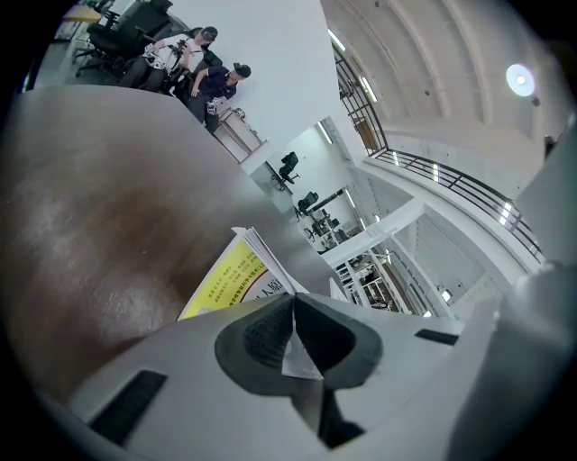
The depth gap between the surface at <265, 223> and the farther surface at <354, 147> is 10.6 ft.
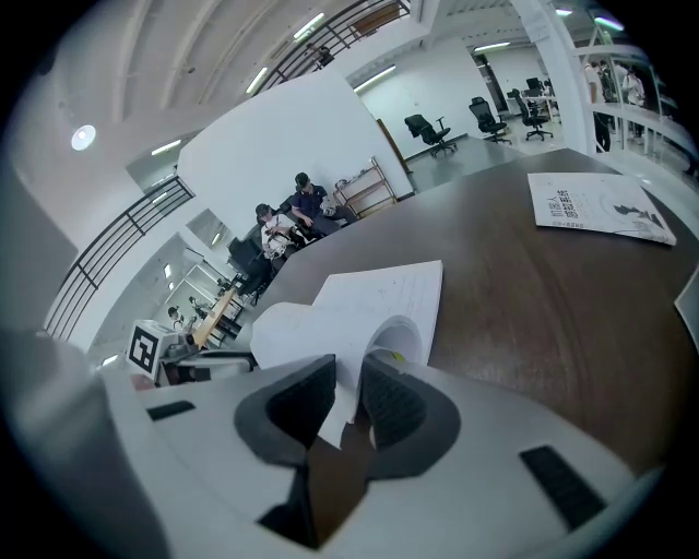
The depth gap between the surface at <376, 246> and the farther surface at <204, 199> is 8.7 ft.
